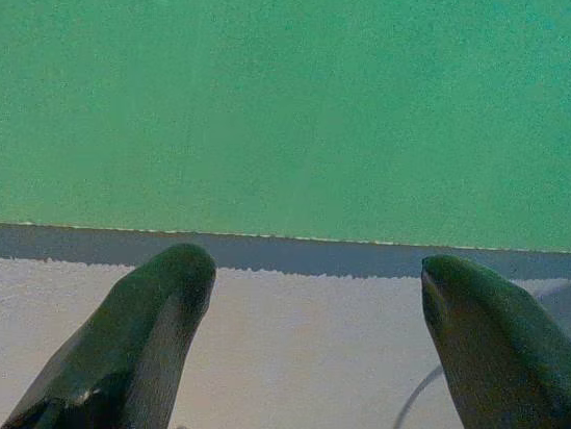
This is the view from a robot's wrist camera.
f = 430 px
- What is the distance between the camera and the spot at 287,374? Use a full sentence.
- The camera is separated from the spot at 287,374 by 27.7 cm.
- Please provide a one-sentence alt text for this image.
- Two dark gripper fingers extend toward a pale surface, with a grey strip and a broad green area beyond them.
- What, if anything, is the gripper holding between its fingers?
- The gripper is not holding anything between its fingers.
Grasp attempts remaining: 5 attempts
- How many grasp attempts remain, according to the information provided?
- 5 attempts
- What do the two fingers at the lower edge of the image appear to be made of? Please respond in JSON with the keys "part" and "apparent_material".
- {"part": "gripper fingers", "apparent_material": "rubber or plastic"}
